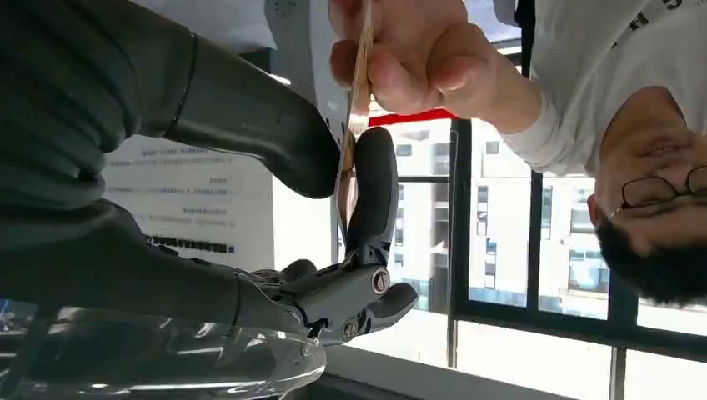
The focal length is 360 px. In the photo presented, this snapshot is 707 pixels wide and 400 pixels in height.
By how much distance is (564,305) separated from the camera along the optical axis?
2.966 metres

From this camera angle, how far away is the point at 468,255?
3289 millimetres

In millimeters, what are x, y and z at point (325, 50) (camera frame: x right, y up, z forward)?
(-99, 526, 1242)

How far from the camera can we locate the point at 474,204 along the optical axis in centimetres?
326.8

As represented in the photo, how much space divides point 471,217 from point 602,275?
1.102 meters

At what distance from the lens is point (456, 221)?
3.273 metres

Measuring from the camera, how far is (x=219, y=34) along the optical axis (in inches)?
108.20

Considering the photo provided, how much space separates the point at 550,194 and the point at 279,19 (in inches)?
103.24

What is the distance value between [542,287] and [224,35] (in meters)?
3.274

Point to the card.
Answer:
(357, 101)

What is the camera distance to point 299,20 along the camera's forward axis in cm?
117.7

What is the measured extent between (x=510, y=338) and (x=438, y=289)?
74.4 cm

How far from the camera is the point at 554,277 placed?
2.985 m

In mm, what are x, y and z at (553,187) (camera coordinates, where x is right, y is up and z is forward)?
(1637, 128, 2952)

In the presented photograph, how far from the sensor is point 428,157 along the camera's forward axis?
3.506 metres
